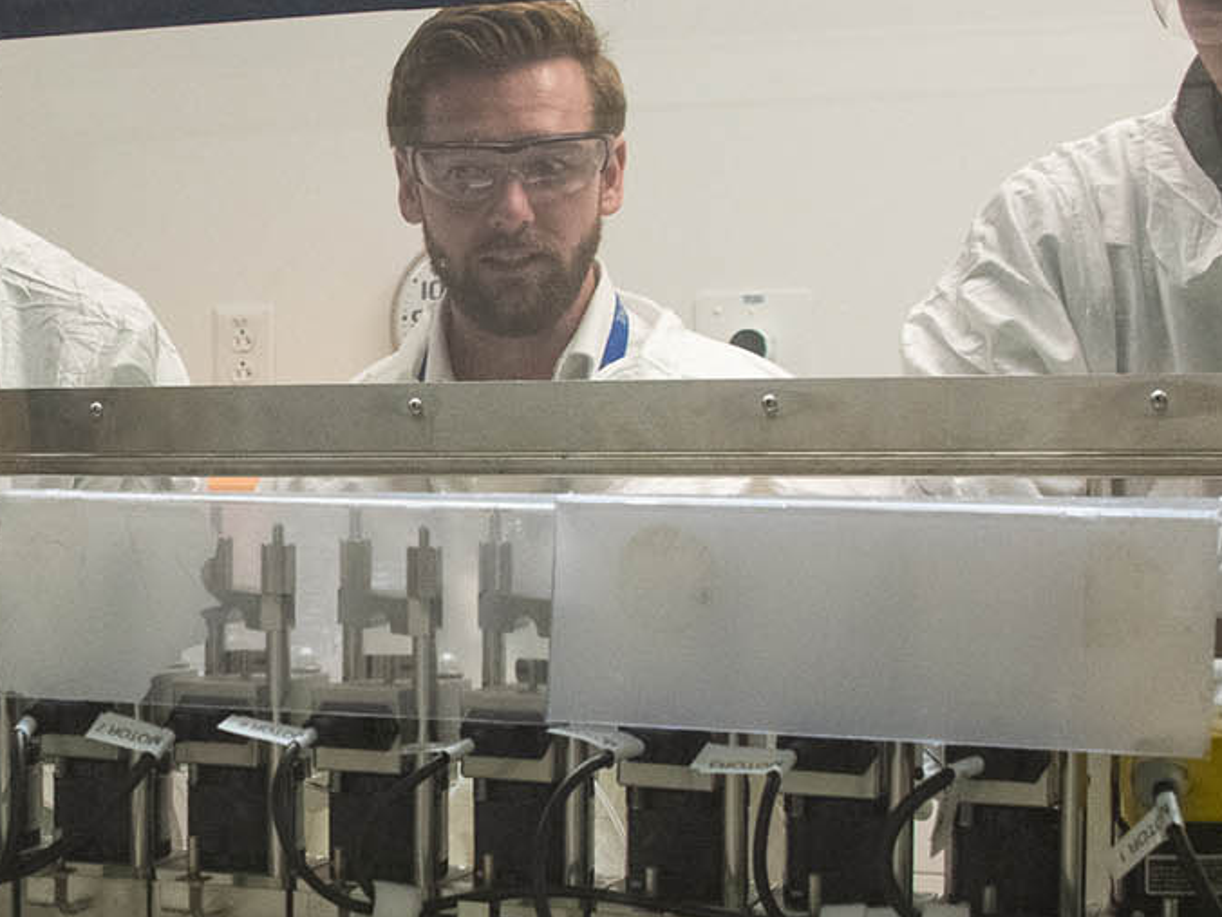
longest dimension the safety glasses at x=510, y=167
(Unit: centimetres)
12.5 centimetres
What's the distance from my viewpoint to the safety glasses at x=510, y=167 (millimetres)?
1953 millimetres
